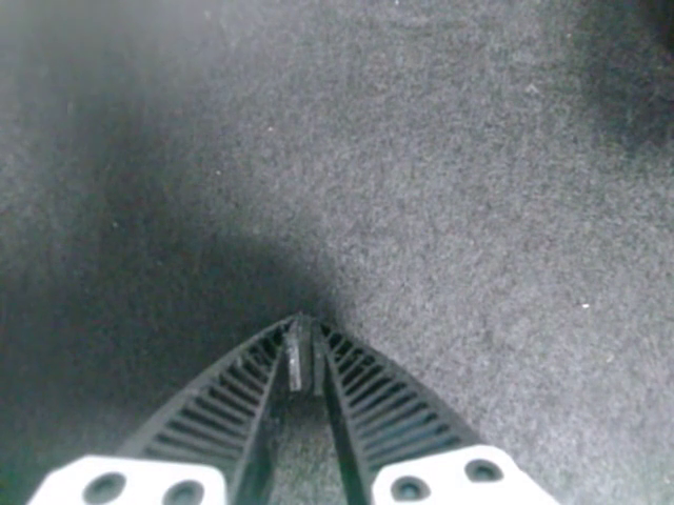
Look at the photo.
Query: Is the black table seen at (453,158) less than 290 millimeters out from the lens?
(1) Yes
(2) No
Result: (1)
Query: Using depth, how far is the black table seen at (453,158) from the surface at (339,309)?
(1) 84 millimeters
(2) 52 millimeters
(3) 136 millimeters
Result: (2)
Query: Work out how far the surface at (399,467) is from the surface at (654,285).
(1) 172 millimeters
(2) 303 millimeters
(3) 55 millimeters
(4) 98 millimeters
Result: (4)
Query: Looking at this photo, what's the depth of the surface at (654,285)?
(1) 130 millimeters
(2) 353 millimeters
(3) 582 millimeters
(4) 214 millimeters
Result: (1)
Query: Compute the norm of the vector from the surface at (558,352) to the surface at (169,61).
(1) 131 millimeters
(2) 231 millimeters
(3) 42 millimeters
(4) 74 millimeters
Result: (1)
